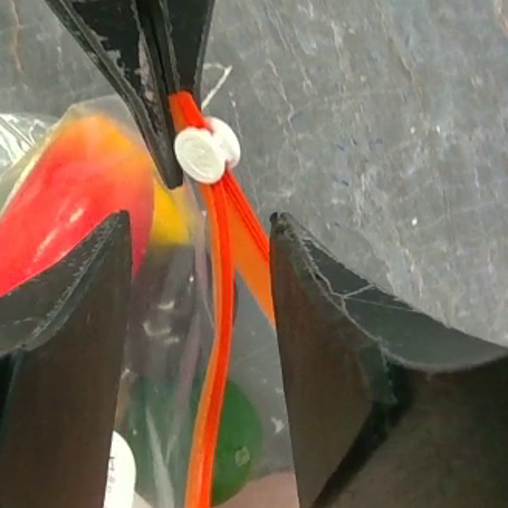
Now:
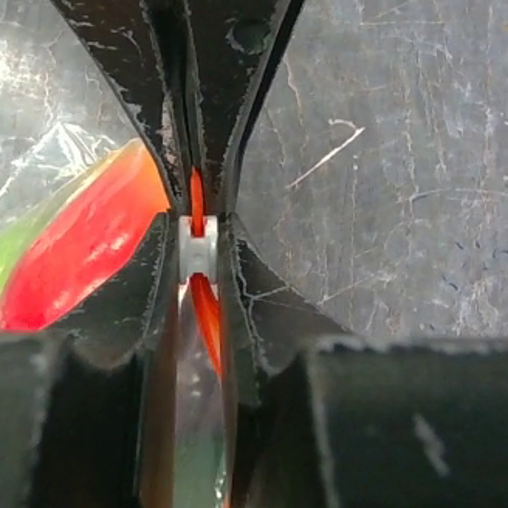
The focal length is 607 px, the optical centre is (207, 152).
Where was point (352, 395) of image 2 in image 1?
on the gripper
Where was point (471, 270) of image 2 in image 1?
[355, 165]
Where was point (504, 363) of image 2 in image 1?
on the gripper
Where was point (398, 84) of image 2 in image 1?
[251, 19]
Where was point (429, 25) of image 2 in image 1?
out of view
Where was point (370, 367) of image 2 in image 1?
on the gripper
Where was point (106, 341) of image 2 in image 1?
on the gripper
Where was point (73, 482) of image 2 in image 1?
on the gripper
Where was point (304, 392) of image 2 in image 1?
on the gripper
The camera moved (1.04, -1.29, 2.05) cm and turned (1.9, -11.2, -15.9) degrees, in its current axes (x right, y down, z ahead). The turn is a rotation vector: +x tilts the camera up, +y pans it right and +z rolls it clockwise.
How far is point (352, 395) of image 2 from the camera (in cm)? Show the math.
In image 1: it moves with the camera, so can't triangulate
Depth by eye ≈ 3.2 cm
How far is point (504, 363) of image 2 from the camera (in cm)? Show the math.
In image 1: it moves with the camera, so can't triangulate
Depth by eye ≈ 3.3 cm
